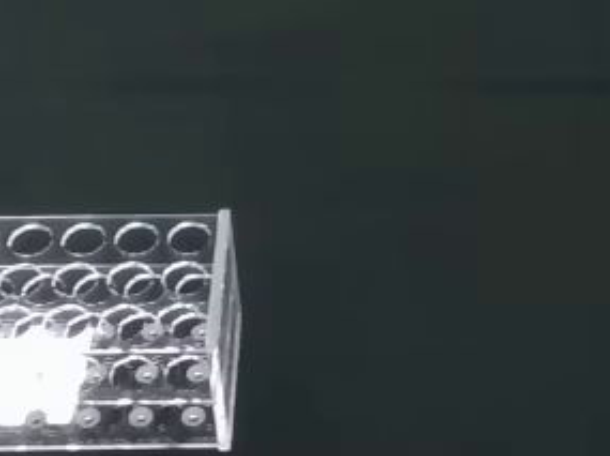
point 589,358 depth from viewpoint	63.1 cm.
point 161,377 depth (from camera)	61.6 cm.
point 272,437 z distance from camera	60.4 cm.
point 300,300 ↔ point 46,358 distance	13.0 cm.
point 46,358 camera distance	60.5 cm.
range to point 253,48	80.5 cm.
real distance point 589,358 to point 180,138	26.5 cm.
